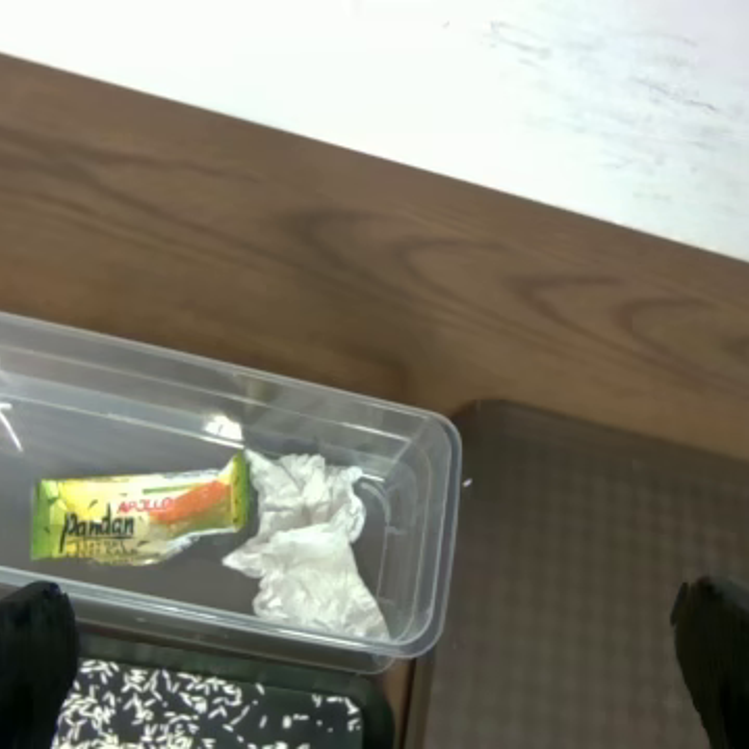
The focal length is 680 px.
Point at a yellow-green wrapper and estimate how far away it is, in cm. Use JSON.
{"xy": [142, 517], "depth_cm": 41.7}
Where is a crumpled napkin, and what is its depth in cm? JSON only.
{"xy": [302, 546], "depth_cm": 40.0}
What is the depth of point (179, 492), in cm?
42.6
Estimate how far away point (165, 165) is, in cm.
57.0
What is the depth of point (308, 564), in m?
0.399
